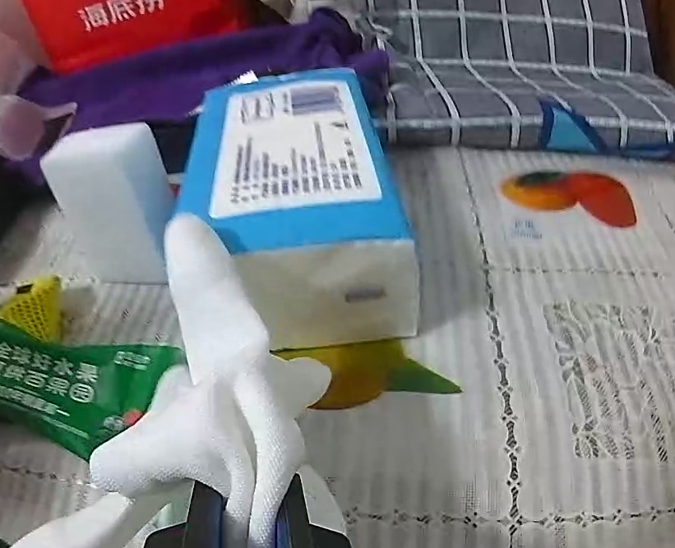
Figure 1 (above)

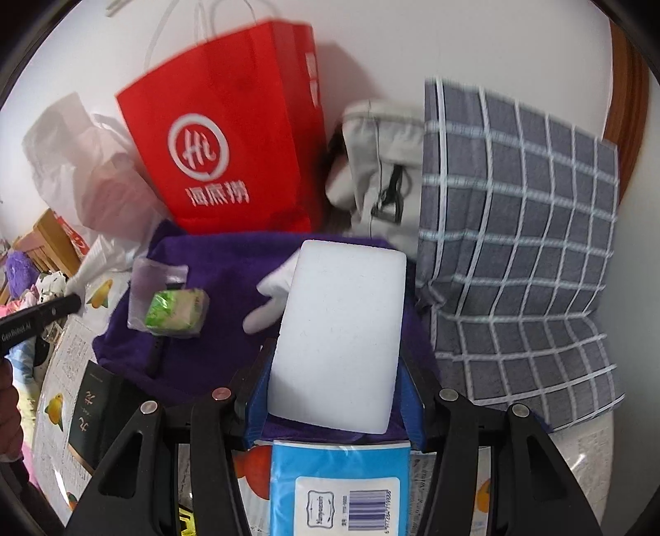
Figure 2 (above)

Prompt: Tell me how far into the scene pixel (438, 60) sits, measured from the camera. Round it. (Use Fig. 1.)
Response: About 15 in

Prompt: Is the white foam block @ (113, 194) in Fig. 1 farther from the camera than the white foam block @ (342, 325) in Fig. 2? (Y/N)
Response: Y

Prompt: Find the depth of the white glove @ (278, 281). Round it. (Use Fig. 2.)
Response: About 9 in

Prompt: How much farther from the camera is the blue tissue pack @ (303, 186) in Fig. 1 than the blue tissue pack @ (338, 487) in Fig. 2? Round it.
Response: 3 in

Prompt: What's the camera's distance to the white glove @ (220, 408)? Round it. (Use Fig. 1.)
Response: About 4 in

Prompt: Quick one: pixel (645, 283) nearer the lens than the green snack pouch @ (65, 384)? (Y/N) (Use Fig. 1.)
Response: N

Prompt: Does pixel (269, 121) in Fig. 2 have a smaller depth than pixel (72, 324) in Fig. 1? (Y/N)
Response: Y

